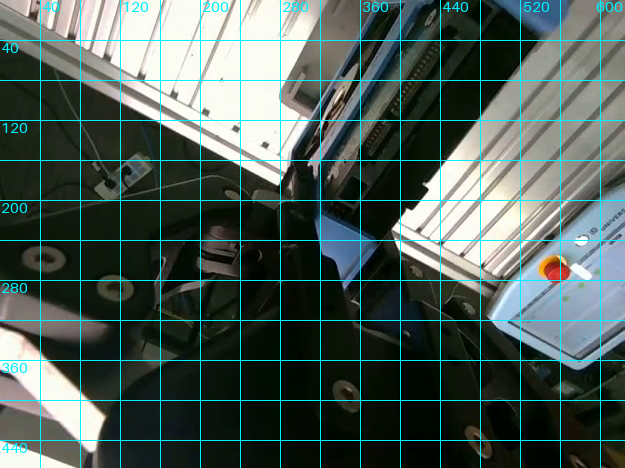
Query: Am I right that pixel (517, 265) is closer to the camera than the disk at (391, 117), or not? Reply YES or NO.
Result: NO
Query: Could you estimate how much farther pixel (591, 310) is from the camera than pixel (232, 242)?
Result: 46.1 centimeters
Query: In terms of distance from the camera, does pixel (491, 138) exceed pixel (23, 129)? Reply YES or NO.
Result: NO
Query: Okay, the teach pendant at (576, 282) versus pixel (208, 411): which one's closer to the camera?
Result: pixel (208, 411)
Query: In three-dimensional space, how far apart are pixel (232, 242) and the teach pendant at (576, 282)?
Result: 59.2 centimeters
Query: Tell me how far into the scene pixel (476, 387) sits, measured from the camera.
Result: 8.1 centimeters
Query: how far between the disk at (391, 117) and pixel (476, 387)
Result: 6.9 centimeters
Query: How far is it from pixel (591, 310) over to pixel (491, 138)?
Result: 31.4 centimeters
